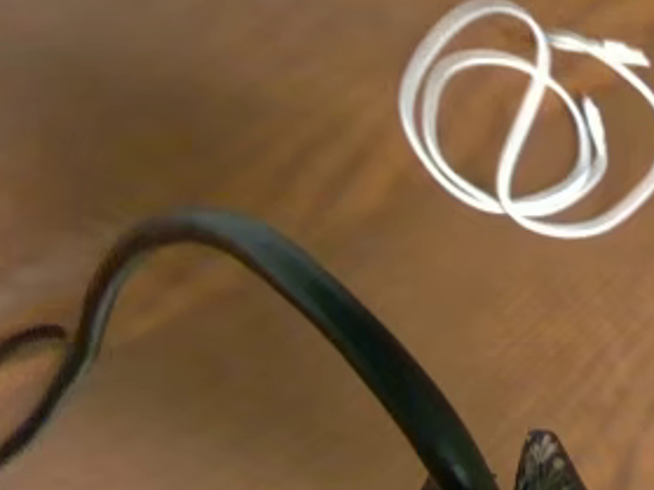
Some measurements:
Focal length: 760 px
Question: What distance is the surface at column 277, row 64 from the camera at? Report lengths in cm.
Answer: 40.5 cm

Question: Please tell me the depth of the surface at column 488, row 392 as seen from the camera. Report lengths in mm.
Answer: 344 mm

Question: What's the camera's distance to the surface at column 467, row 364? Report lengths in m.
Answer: 0.348 m

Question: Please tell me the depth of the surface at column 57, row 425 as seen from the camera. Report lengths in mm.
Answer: 328 mm

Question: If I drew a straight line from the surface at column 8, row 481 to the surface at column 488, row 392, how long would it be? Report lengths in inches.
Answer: 7.7 in

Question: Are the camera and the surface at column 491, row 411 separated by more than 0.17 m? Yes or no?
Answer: yes

